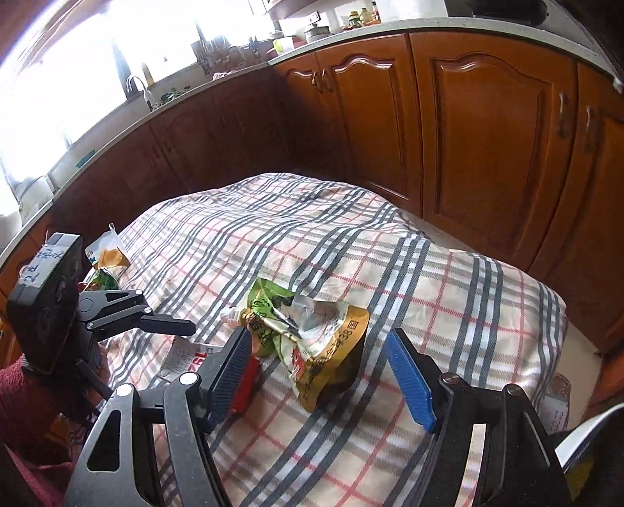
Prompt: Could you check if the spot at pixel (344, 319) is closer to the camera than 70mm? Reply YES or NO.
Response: NO

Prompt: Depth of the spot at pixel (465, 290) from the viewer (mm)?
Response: approximately 159mm

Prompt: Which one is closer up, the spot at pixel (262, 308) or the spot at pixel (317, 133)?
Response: the spot at pixel (262, 308)

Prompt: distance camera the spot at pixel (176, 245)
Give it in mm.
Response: approximately 330mm

